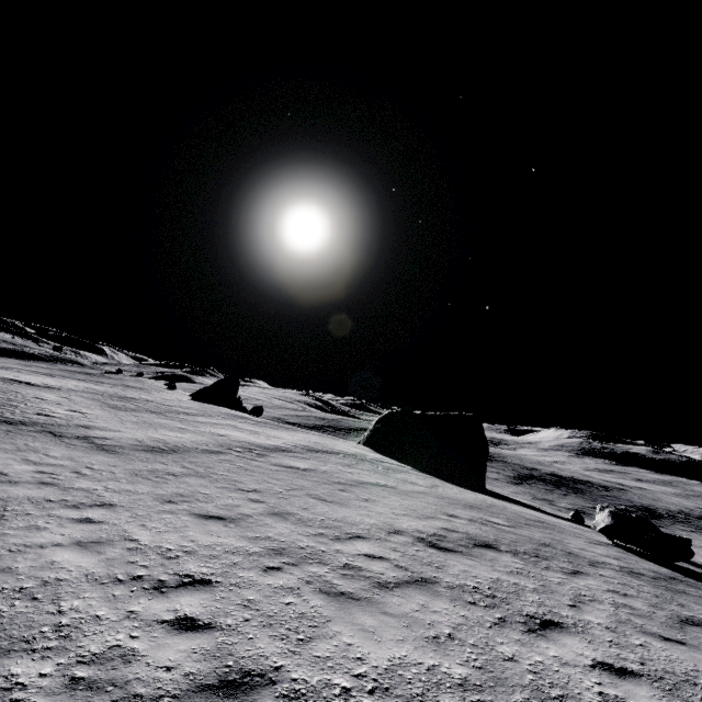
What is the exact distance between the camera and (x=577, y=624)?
607cm

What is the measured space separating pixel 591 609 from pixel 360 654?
536cm

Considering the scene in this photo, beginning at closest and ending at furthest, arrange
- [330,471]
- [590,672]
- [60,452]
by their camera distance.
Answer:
[590,672], [60,452], [330,471]

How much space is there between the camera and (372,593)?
235 inches

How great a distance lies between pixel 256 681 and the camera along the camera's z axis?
3.68 m

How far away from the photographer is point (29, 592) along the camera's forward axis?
4.52 m

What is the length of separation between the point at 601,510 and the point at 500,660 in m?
13.5

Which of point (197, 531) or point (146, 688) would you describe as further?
point (197, 531)

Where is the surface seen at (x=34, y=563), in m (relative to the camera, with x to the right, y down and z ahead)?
(-4.70, 3.15, 5.21)

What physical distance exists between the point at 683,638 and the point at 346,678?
674cm

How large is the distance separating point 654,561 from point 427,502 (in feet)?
25.9

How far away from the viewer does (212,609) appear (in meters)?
4.79

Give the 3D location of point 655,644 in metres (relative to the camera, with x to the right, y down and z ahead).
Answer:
(5.13, 4.94, 5.91)

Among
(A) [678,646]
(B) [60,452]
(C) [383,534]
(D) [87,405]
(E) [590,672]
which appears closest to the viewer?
(E) [590,672]

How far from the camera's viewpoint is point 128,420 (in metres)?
21.8

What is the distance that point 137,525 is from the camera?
281 inches

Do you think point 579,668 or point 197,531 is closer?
point 579,668

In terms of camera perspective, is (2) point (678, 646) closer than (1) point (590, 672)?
No

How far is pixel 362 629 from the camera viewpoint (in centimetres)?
491

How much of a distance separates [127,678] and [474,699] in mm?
3679

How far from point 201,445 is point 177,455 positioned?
124 inches

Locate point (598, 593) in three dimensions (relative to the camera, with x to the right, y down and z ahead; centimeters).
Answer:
(546, 536, 775)

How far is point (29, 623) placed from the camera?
3986 mm
